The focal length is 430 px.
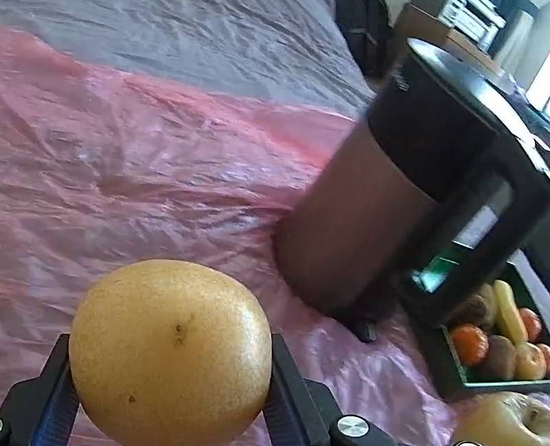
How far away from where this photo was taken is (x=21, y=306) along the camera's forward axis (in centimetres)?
21.9

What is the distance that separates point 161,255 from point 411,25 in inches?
79.64

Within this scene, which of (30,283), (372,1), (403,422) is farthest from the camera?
(372,1)

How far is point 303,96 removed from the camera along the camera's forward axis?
2.558 feet

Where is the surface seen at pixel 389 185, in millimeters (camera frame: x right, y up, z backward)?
(88, 28, -315)

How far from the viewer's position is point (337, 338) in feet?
1.12

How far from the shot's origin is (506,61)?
6.514 feet

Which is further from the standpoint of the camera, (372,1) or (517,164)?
(372,1)

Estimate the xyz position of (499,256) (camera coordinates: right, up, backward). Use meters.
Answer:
(0.153, -0.021, -0.256)

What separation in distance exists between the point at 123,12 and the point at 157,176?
572 mm

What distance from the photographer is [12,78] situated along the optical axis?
0.36m

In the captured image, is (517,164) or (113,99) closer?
(517,164)

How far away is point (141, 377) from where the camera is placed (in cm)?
7.9

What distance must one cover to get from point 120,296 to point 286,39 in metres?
1.18

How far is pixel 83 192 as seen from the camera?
31.3cm

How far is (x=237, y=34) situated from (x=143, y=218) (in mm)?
738

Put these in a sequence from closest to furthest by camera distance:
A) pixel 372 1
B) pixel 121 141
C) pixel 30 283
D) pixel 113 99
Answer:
pixel 30 283, pixel 121 141, pixel 113 99, pixel 372 1

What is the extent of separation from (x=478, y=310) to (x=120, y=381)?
42.9cm

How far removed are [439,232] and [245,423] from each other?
0.26 metres

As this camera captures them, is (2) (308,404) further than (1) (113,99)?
No

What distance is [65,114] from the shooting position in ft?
1.21

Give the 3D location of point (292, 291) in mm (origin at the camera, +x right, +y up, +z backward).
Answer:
(17, -62, -384)

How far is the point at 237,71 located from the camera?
71.7 cm
